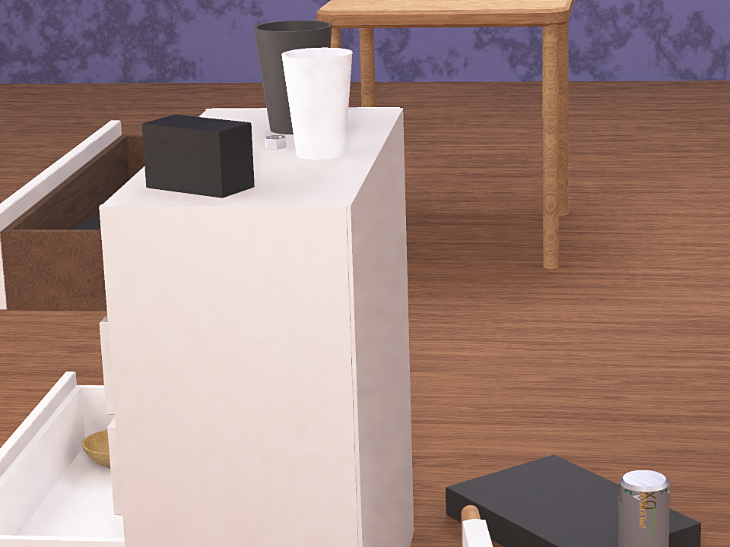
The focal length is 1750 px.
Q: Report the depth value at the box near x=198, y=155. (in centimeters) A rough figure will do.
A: 154 cm
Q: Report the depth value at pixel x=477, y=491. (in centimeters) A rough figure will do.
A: 206 cm
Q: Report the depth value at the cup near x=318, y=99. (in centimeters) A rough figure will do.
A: 165 cm
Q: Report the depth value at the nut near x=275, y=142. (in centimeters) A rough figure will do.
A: 172 cm
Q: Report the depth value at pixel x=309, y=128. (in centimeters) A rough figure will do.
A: 166 cm
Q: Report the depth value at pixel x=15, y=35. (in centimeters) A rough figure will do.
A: 512 cm
